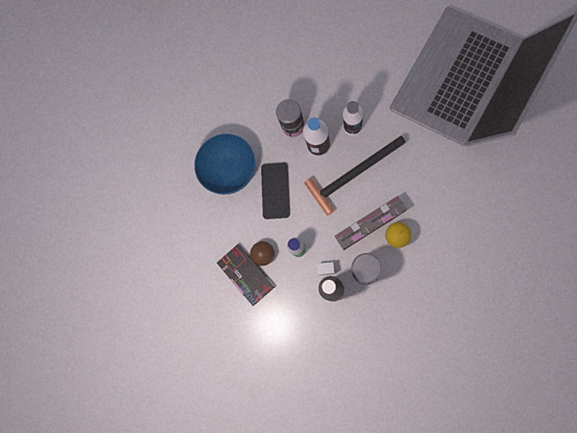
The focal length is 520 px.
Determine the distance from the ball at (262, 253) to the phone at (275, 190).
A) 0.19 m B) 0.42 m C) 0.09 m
A)
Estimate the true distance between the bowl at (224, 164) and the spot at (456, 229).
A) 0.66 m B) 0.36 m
A)
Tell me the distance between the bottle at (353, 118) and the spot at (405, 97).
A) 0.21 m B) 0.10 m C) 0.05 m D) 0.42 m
A)
